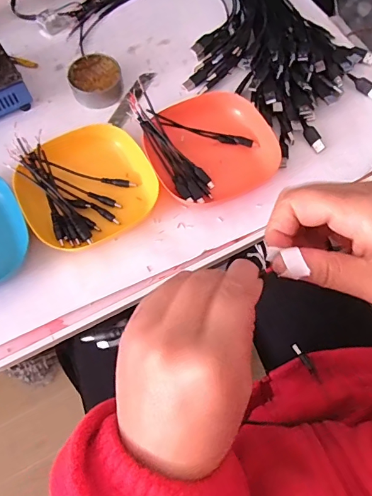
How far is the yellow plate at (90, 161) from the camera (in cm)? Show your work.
Opposite edges: (23, 215), (148, 158)
Actual span ≈ 15.1 cm
Apparent span = sqrt((148 - 23)^2 + (215 - 158)^2) = 137 px
Focal length ≈ 420 px
Depth = focal length * actual span / apparent span = 420 * 15.1 / 137 = 46.3 cm
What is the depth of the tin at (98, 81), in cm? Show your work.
Opposite edges: (67, 79), (122, 79)
Actual span ≈ 6.9 cm
Apparent span = 122 - 67 = 55 px
Depth = focal length * actual span / apparent span = 420 * 6.9 / 55 = 52.7 cm
